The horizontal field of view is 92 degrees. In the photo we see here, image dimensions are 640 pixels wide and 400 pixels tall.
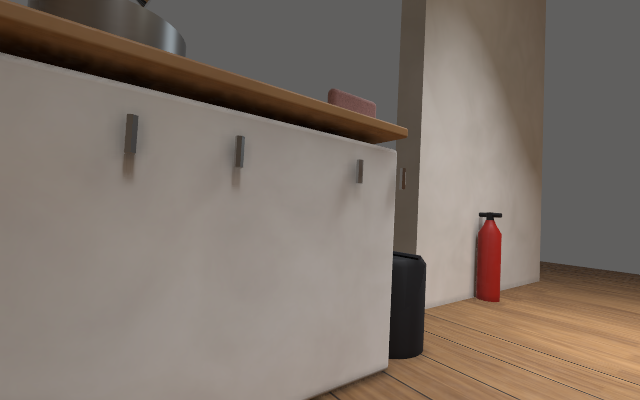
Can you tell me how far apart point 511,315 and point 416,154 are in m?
1.19

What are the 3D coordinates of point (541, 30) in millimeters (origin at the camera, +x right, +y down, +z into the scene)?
(2310, -1768, 3247)

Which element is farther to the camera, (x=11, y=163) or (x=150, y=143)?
(x=150, y=143)

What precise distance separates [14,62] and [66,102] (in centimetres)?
9.5

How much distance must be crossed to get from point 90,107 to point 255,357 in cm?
72.7

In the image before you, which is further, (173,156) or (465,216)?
(465,216)

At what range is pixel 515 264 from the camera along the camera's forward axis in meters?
2.86

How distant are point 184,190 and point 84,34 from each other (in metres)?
0.36

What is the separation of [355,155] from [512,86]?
8.293ft

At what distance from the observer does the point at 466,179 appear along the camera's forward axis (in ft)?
7.67

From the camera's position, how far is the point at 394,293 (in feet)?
4.29

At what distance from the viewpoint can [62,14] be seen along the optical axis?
2.253 feet

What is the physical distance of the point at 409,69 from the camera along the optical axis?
210.3 centimetres

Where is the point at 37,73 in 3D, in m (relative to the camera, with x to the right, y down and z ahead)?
(-0.537, -0.241, 0.592)

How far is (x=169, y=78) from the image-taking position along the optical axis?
75.4 cm

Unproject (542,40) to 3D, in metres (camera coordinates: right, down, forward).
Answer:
(2.333, -1.672, 3.264)

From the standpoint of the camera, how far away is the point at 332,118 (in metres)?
1.01

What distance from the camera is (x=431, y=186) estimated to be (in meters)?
2.07

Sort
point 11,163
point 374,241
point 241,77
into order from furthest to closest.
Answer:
point 374,241 → point 241,77 → point 11,163

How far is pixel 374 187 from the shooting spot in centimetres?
114.8

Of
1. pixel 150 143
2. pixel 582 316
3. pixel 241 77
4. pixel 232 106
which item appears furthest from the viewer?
pixel 582 316

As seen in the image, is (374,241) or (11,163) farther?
(374,241)

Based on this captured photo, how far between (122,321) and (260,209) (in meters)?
0.40
